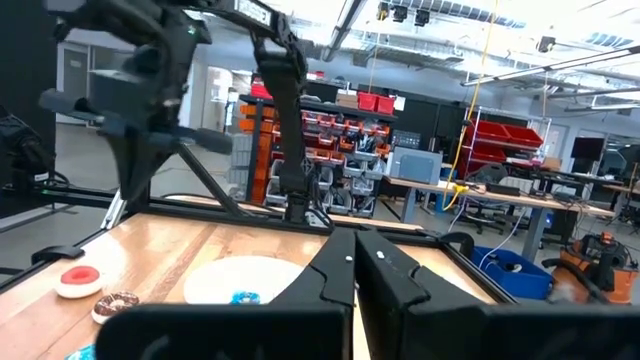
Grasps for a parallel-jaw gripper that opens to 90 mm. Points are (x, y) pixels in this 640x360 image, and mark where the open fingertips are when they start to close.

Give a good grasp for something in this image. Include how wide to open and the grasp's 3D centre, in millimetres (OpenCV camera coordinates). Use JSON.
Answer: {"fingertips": [[46, 293], [112, 282]], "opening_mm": 70, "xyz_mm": [-317, 139, 420]}

